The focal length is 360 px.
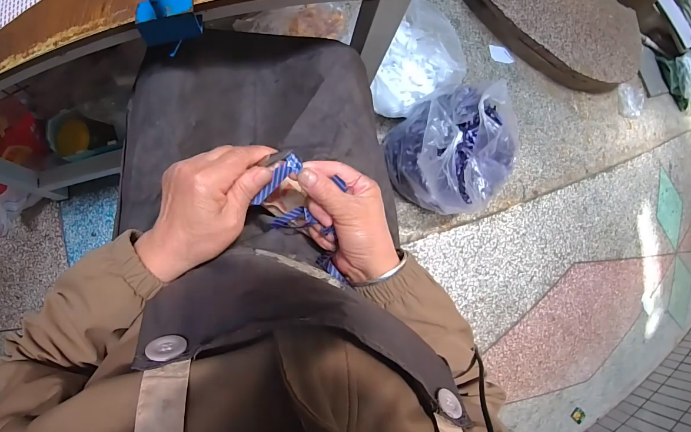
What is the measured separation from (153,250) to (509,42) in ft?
4.409

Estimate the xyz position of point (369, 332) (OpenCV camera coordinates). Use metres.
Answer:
(0.014, 0.063, 0.189)

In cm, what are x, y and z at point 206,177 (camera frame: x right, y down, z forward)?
(-10.8, -2.9, 26.4)

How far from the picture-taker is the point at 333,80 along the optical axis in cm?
45.8

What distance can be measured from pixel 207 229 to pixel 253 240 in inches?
3.45

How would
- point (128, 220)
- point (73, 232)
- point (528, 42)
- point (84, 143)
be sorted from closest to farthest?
point (128, 220), point (84, 143), point (73, 232), point (528, 42)

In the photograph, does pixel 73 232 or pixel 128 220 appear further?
pixel 73 232

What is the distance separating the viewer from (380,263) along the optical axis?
12.80 inches

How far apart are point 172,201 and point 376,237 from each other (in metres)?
0.177

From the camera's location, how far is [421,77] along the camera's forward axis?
99.9 cm

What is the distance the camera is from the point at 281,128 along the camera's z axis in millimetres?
498

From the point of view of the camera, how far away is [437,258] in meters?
1.058

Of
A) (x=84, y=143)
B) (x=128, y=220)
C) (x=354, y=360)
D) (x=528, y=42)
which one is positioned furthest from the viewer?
(x=528, y=42)

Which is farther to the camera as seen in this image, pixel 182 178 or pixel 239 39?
pixel 239 39

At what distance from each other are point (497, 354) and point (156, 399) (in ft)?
3.770

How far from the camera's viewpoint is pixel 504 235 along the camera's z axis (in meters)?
1.093

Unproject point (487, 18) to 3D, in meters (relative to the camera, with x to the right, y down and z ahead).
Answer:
(0.551, -0.713, 1.124)

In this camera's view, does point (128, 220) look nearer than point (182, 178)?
No

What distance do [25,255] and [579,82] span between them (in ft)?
6.969

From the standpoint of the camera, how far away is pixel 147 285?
10.18 inches

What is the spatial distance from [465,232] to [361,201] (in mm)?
840

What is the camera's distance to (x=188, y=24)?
1.074 feet

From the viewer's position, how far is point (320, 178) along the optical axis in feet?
1.021
